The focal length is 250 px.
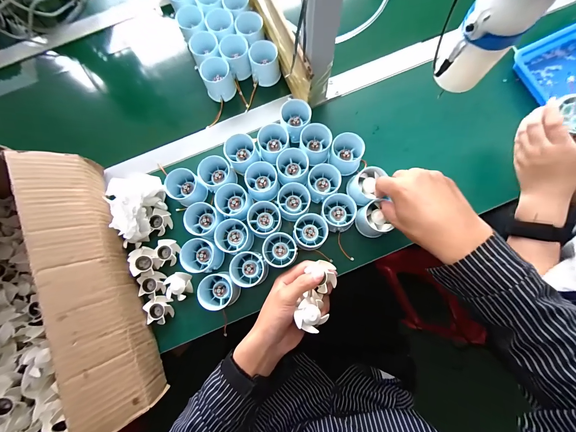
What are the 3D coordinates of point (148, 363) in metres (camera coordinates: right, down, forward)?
(-0.204, 0.216, 0.371)

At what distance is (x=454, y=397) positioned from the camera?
2.214 ft

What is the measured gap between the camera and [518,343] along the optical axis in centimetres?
26.4

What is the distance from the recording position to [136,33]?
869 mm

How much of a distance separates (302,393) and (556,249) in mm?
484

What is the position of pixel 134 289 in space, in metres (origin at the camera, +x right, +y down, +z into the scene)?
(-0.243, 0.116, 0.402)

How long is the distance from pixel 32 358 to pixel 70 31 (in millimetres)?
650

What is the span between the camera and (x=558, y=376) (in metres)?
0.25

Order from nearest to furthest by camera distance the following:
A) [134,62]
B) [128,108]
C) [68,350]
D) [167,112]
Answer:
[68,350] < [134,62] < [128,108] < [167,112]

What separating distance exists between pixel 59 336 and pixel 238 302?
225mm

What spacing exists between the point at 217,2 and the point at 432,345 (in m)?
1.00

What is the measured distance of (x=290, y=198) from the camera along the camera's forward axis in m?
0.42

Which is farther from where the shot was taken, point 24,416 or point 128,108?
point 128,108

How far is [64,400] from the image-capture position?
0.964 ft

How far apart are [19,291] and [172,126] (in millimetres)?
946

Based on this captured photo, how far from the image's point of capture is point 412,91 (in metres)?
0.46

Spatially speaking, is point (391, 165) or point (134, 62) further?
point (134, 62)

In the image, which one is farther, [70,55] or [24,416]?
[70,55]

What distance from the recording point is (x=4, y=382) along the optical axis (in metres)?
0.36

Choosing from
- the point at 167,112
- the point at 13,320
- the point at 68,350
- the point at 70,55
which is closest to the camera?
the point at 68,350

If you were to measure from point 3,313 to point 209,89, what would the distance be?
1.648ft

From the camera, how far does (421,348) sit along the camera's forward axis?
2.464ft

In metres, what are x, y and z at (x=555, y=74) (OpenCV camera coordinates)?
(0.502, -0.266, 0.477)
